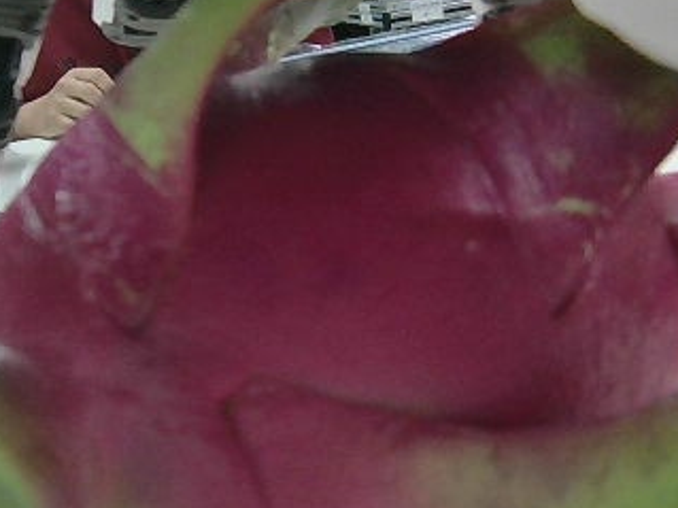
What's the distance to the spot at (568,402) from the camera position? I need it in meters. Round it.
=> 0.12 m
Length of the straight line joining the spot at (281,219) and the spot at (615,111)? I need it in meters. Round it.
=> 0.05 m
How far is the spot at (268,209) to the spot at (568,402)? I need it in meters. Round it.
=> 0.04 m
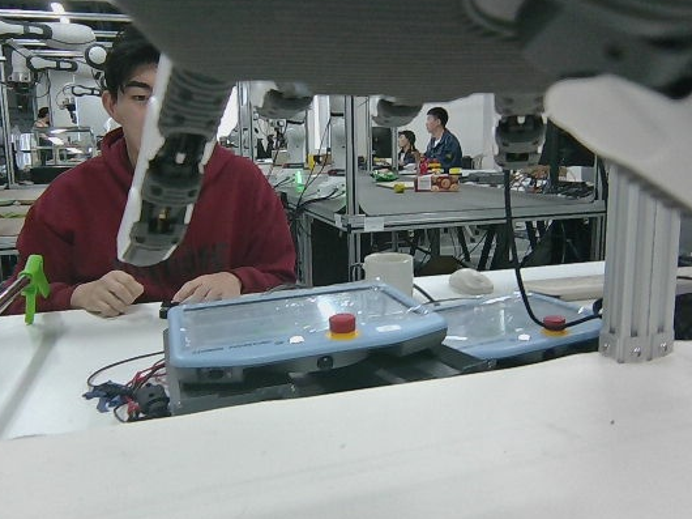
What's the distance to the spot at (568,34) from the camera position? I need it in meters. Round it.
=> 0.07 m
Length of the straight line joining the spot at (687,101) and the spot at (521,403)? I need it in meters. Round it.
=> 0.47 m
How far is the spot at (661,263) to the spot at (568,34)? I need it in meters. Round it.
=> 0.59 m
